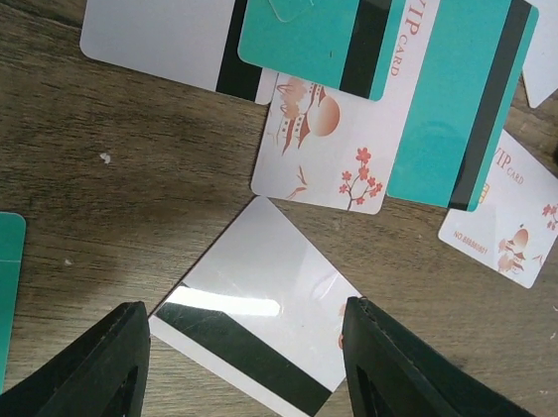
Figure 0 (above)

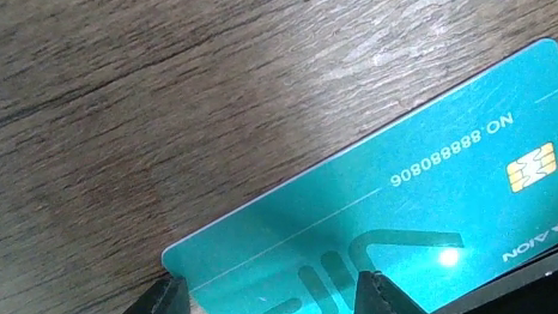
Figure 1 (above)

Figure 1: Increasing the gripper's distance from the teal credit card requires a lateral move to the left.
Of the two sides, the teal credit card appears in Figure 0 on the right.
